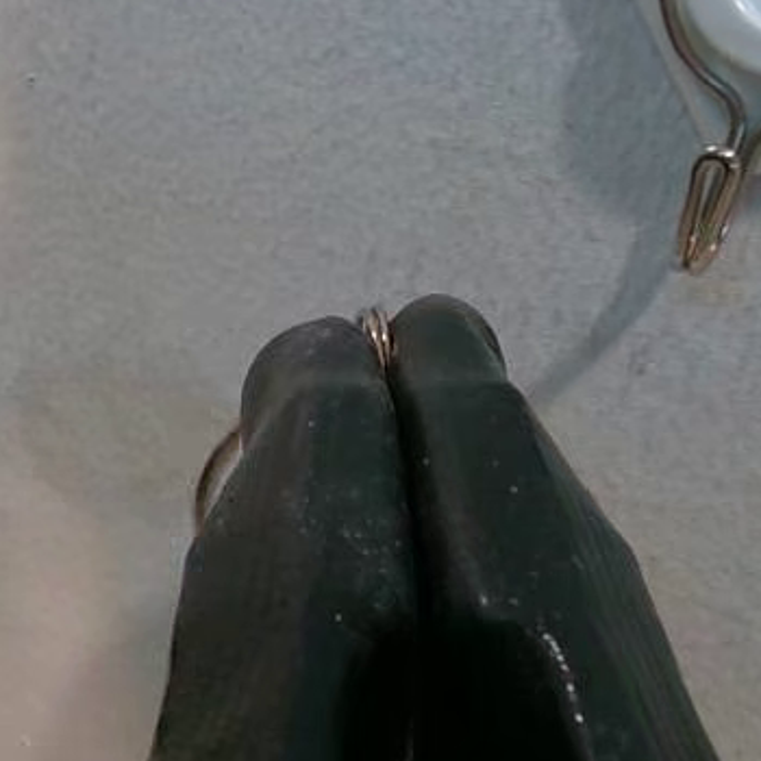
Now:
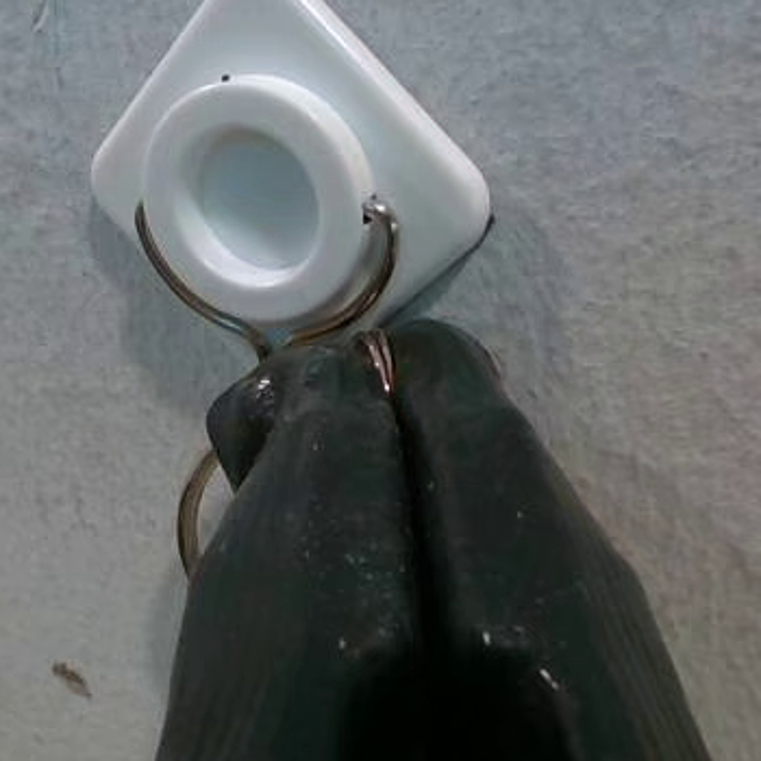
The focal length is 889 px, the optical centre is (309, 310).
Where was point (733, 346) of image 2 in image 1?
out of view
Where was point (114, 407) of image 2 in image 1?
[508, 170]
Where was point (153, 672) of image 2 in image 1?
hidden
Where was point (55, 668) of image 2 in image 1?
hidden
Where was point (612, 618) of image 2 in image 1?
on the gripper
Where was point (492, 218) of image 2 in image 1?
out of view
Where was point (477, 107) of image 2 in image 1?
out of view
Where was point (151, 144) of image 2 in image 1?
out of view
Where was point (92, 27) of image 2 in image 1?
out of view
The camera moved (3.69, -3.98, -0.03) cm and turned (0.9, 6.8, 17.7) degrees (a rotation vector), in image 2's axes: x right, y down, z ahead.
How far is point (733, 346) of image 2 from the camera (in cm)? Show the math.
In image 1: out of view, so can't triangulate
Depth ≈ 9.2 cm
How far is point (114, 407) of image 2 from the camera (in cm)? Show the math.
In image 1: (508, 170)
Lens distortion: small
Corrected for the turn = (508, 170) rotated by (-0.9, -6.8, -17.7) degrees = (352, 149)
Disparity in y = 149 - 407 = -258 px
Pixels from centre = 149 - 310 = -161 px
Depth = (focal length · move down - pixels from centre · move ahead) / disparity = (889 · (-3.98) - (-161) · (-0.03)) / (-258) = (-3538.22 - 4.83) / (-258) = -3543.05 / (-258) = 13.7 cm
